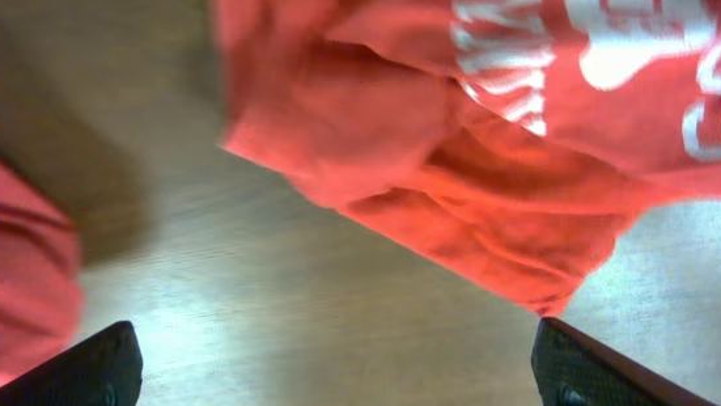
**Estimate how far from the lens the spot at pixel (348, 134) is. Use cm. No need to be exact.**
20 cm

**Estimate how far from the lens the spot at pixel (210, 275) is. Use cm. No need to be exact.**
28 cm

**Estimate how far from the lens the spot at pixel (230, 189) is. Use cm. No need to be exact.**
25 cm

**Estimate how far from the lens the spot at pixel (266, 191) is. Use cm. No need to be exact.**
25 cm

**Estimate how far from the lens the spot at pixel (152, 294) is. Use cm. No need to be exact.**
28 cm

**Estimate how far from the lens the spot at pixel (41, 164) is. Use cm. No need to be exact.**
24 cm

